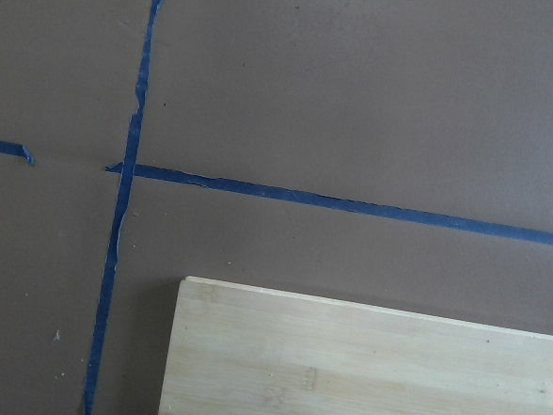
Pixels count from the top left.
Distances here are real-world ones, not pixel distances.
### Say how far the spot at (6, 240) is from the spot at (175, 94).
My estimate is 7.4 inches.

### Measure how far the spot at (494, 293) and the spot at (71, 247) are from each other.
Around 14.1 inches, point to point.

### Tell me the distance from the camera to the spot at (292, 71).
It's 14.4 inches away.

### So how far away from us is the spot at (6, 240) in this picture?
The spot at (6, 240) sits about 14.4 inches away.

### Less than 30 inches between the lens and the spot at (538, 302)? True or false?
True.

